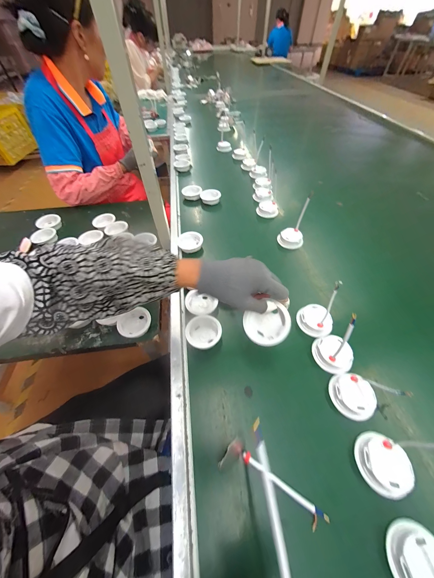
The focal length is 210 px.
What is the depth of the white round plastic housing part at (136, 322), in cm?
47.9
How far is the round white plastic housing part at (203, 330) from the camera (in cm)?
43.5
